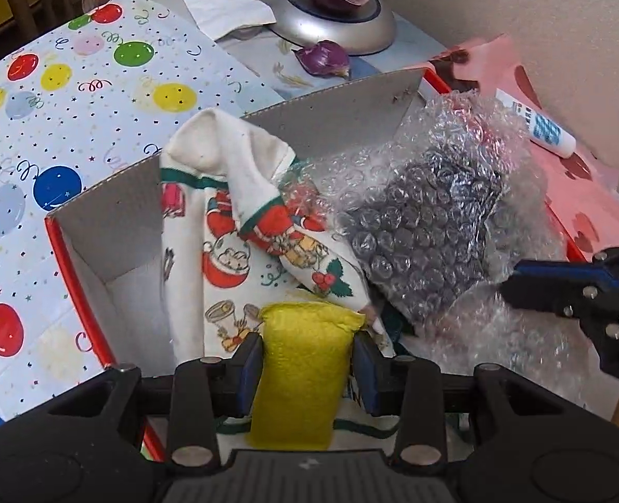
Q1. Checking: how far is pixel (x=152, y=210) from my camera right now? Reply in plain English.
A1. About 9.0 inches from the camera.

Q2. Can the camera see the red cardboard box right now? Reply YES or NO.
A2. YES

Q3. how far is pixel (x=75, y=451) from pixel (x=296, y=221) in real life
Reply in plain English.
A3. I get 4.8 inches.

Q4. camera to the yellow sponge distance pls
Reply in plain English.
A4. Somewhere near 5.8 inches.

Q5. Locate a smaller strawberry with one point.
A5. I can't find the smaller strawberry in this picture.

